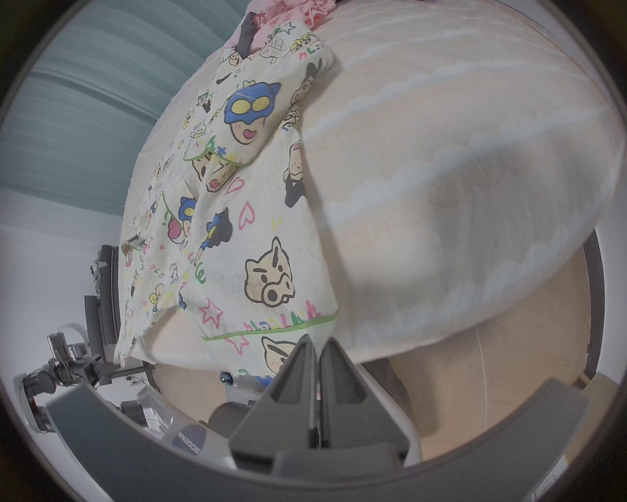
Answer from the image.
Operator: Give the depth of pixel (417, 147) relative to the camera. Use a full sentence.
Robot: Pixel (417, 147) sits 8.5 centimeters from the camera.
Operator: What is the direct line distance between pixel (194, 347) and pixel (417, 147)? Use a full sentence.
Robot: The distance separating pixel (194, 347) and pixel (417, 147) is roughly 28.7 centimeters.
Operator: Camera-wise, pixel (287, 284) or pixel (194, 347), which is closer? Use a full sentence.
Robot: Between pixel (287, 284) and pixel (194, 347), the one more in the foreground is pixel (287, 284).
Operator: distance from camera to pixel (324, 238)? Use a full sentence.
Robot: The distance between the camera and pixel (324, 238) comes out to 10.4 centimeters.
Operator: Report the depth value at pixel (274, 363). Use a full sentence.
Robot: Pixel (274, 363) has a depth from the camera of 10.0 centimeters.
